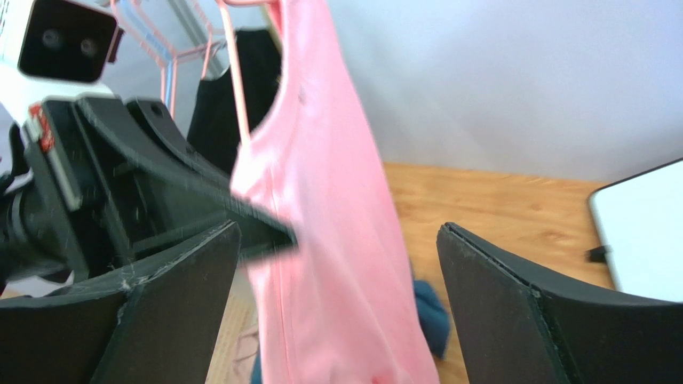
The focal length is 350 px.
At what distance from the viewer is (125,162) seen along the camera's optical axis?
0.568ft

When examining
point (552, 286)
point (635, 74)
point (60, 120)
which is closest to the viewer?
point (552, 286)

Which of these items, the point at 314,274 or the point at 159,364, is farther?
the point at 314,274

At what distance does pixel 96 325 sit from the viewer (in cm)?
6.5

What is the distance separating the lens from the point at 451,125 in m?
0.74

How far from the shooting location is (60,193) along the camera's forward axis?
0.524 feet

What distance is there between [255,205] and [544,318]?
13.2 cm

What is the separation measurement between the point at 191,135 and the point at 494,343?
516mm

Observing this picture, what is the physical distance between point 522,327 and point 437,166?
31.22 inches

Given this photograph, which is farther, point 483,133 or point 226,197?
point 483,133

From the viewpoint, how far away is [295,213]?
7.02 inches

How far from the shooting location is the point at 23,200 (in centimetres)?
18.6

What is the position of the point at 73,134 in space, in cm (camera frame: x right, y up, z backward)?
(-12.5, 2.7, -16.1)

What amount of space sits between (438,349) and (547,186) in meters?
0.42

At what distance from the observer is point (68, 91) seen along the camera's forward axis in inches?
7.17

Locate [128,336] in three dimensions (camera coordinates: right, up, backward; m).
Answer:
(-0.046, -0.032, -0.075)

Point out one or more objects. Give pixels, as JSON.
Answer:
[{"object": "t-shirt", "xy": [320, 208]}]

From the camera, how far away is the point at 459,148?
770mm
